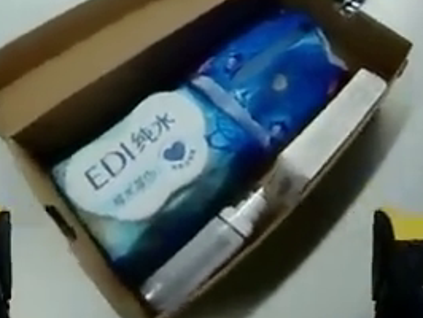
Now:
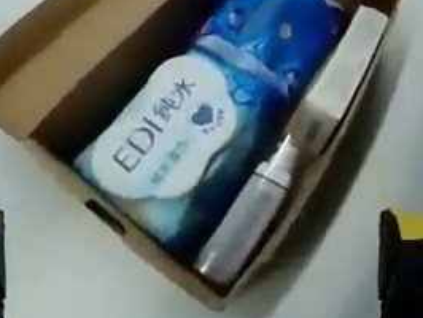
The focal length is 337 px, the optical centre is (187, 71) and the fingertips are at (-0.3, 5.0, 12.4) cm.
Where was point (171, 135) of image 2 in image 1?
[142, 164]
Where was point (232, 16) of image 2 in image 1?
[231, 61]
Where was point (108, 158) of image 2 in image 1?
[81, 173]
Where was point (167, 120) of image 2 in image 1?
[141, 149]
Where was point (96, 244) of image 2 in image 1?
[50, 245]
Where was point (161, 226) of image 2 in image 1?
[115, 245]
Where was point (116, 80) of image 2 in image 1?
[106, 103]
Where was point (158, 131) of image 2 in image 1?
[130, 157]
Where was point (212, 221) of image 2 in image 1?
[165, 252]
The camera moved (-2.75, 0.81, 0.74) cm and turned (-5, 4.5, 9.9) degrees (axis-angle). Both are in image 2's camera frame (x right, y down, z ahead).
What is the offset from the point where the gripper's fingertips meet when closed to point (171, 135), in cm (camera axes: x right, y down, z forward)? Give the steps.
In image 1: (142, 164)
Lens distortion: small
Without the rotation = (142, 164) rotated by (5, -4.5, -9.9) degrees = (130, 143)
Parallax in x = 130 - 171 = -41 px
Pixels from centre = 130 - 187 = -57 px
Depth = (focal length · move right - pixels from centre · move ahead) / parallax = (337 · (-2.75) - (-57) · 0.74) / (-41) = (-926.75 - (-42.18)) / (-41) = -884.57 / (-41) = 21.6 cm
Right of the camera = (x - centre x) · depth / focal length = (171 - 187) · 21.6 / 337 = -1.0 cm
Down from the camera = (y - centre y) · depth / focal length = (135 - 71) · 21.6 / 337 = 4.1 cm
From the fingertips = (right, down, depth) - fingertips = (-1.0, 4.1, 21.6) - (-0.3, 5.0, 12.4) = (-0.7, -0.9, 9.2) cm
If I closed now, would that point be between the fingertips? no
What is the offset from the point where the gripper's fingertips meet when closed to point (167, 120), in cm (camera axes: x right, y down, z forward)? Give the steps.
In image 1: (141, 149)
Lens distortion: small
Without the rotation = (141, 149) rotated by (5, -4.5, -9.9) degrees = (126, 128)
Parallax in x = 126 - 167 = -41 px
Pixels from centre = 126 - 187 = -61 px
Depth = (focal length · move right - pixels from centre · move ahead) / parallax = (337 · (-2.75) - (-61) · 0.74) / (-41) = (-926.75 - (-45.14)) / (-41) = -881.61 / (-41) = 21.5 cm
Right of the camera = (x - centre x) · depth / focal length = (167 - 187) · 21.5 / 337 = -1.3 cm
Down from the camera = (y - centre y) · depth / focal length = (120 - 71) · 21.5 / 337 = 3.1 cm
From the fingertips = (right, down, depth) - fingertips = (-1.3, 3.1, 21.5) - (-0.3, 5.0, 12.4) = (-1.0, -1.9, 9.1) cm
If I closed now, would that point be between the fingertips? no
